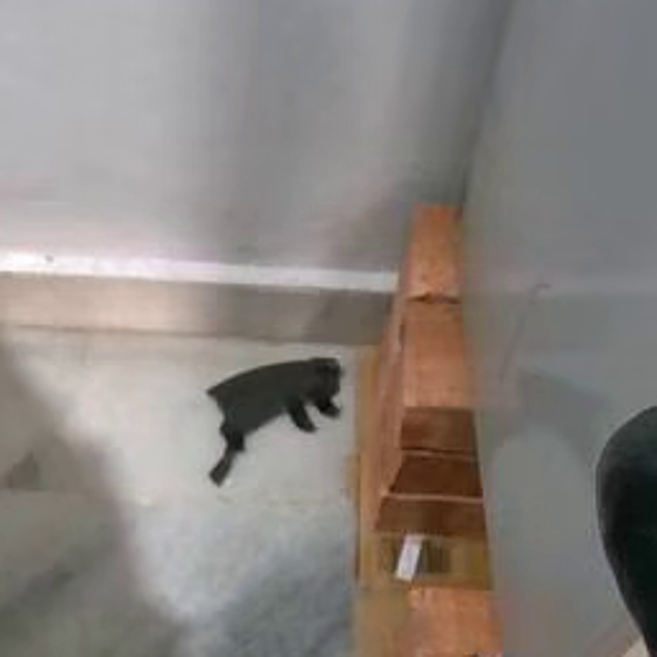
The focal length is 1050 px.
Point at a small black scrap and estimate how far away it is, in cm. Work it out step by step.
Pixel: (274, 407)
Edges: (220, 433), (339, 363)
Size in the image = √((339 - 220)² + (433 - 363)²) = 138 px
Actual size ≈ 13.0 cm
Depth = focal length × actual size / size in the image = 1050 × 13.0 / 138 = 98.9 cm
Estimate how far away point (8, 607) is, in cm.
84.6
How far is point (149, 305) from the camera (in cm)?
95.1
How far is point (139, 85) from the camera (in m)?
0.771
